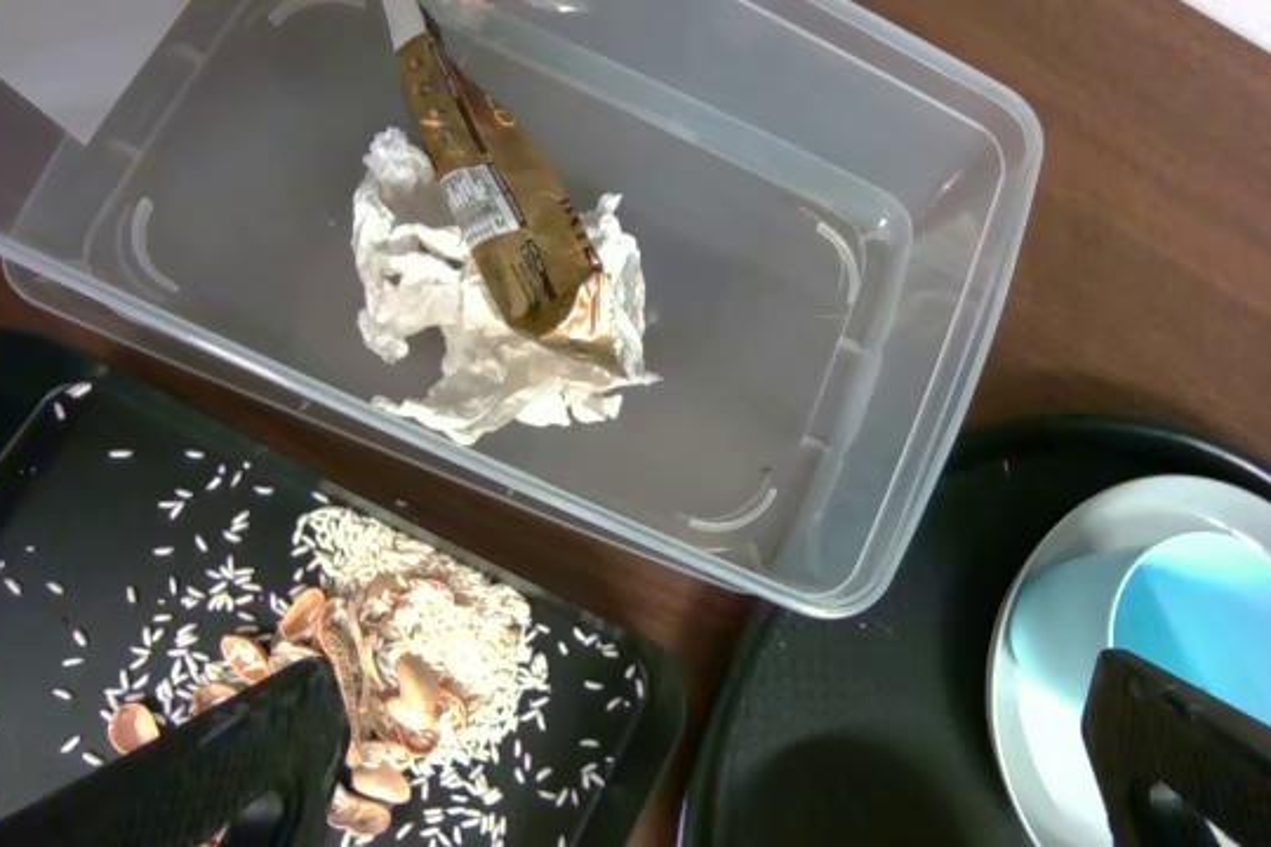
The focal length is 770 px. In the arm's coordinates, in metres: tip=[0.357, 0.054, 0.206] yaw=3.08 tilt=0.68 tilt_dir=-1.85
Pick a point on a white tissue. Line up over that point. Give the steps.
White tissue: at (514, 379)
Going straight down, the gripper lands at: (627, 620)
Error right in the image ≈ -0.044 m
Error up in the image ≈ 0.082 m
Image right, in the arm's axes = (cos(yaw), sin(yaw)) = (cos(3.08), sin(3.08)) = (-0.998, 0.062)
Image up, in the arm's axes = (-sin(yaw), cos(yaw)) = (-0.062, -0.998)
Move = error right · image right + error up · image up = -0.044 · (-0.998, 0.062) + 0.082 · (-0.062, -0.998) = (0.039, -0.085) m
Goal = tip + move = (0.357, 0.054) + (0.039, -0.085) = (0.396, -0.031) m
Length of the move = √(0.039² + (-0.085)²) = 0.094 m
Already lined up (within 0.02 m)? 0.094 ≥ 0.02, so no
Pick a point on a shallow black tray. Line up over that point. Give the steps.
Shallow black tray: at (848, 761)
Going straight down, the gripper lands at: (627, 620)
Error right in the image ≈ 0.090 m
Error up in the image ≈ -0.056 m
Image right, in the arm's axes = (cos(yaw), sin(yaw)) = (cos(3.08), sin(3.08)) = (-0.998, 0.062)
Image up, in the arm's axes = (-sin(yaw), cos(yaw)) = (-0.062, -0.998)
Move = error right · image right + error up · image up = 0.090 · (-0.998, 0.062) + (-0.056) · (-0.062, -0.998) = (-0.086, 0.061) m
Goal = tip + move = (0.357, 0.054) + (-0.086, 0.061) = (0.271, 0.115) m
Length of the move = √((-0.086)² + 0.061²) = 0.105 m
Already lined up (within 0.02 m)? 0.105 ≥ 0.02, so no
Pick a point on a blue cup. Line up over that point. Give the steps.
Blue cup: at (1187, 601)
Going straight down, the gripper lands at: (627, 620)
Error right in the image ≈ 0.205 m
Error up in the image ≈ 0.009 m
Image right, in the arm's axes = (cos(yaw), sin(yaw)) = (cos(3.08), sin(3.08)) = (-0.998, 0.062)
Image up, in the arm's axes = (-sin(yaw), cos(yaw)) = (-0.062, -0.998)
Move = error right · image right + error up · image up = 0.205 · (-0.998, 0.062) + 0.009 · (-0.062, -0.998) = (-0.205, 0.004) m
Goal = tip + move = (0.357, 0.054) + (-0.205, 0.004) = (0.152, 0.058) m
Length of the move = √((-0.205)² + 0.004²) = 0.205 m
Already lined up (within 0.02 m)? 0.205 ≥ 0.02, so no
